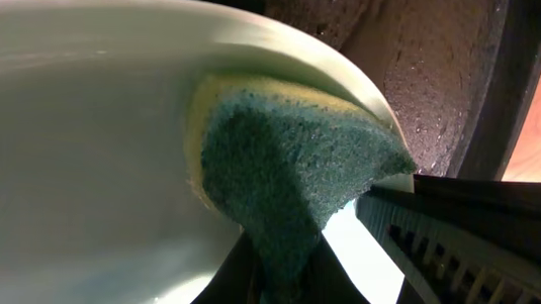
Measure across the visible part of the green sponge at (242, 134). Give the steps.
Physical span ≈ 4.3 cm
Edges: (194, 91), (332, 214)
Apparent span = √((332 - 194)² + (214 - 91)²) = 185 px
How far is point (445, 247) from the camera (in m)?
0.092
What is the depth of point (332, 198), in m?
0.078
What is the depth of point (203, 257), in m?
0.092
